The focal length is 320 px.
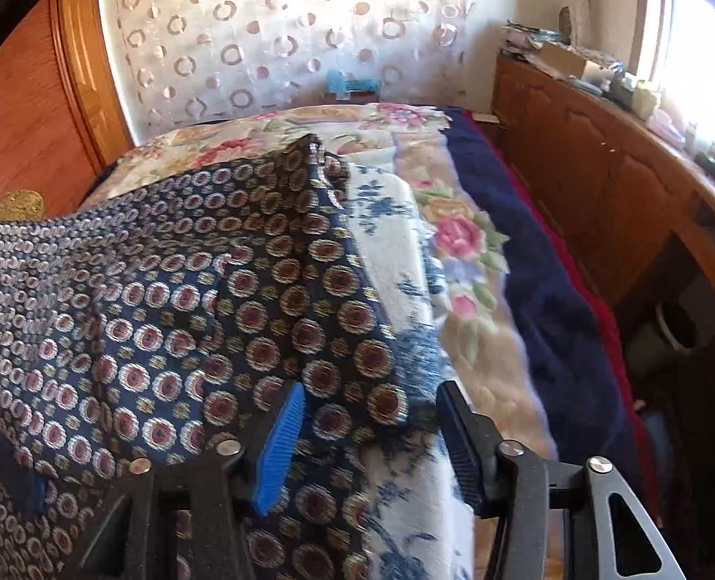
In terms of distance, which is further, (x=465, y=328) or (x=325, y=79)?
(x=325, y=79)

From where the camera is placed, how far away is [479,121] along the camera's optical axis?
168.3 centimetres

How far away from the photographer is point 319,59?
1573 mm

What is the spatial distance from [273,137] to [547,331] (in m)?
1.072

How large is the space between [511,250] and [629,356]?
0.850m

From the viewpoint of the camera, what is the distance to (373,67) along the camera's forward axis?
1.604m

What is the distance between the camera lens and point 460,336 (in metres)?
0.527

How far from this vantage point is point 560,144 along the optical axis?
3.682 ft

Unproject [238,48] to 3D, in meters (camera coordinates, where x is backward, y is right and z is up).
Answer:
(-1.458, -0.710, 1.450)

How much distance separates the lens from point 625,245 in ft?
2.746

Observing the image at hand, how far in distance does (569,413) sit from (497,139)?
5.935 feet

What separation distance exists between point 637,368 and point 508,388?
0.921 metres

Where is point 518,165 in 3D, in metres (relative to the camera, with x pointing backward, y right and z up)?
(-1.531, 0.860, 0.694)

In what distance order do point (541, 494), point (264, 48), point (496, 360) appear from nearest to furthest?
point (541, 494)
point (496, 360)
point (264, 48)

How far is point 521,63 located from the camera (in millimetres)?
1262

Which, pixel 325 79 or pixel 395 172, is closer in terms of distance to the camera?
pixel 395 172

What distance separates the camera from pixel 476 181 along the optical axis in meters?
0.838

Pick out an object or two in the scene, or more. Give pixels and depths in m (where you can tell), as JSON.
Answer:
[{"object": "white-and-blue floral cloth", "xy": [398, 277]}, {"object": "wooden cabinet", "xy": [617, 175], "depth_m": 0.816}, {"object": "dark blue blanket", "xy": [551, 287], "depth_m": 0.557}, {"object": "floral quilt", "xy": [454, 246], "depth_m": 0.665}, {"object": "garment", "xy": [178, 307]}]
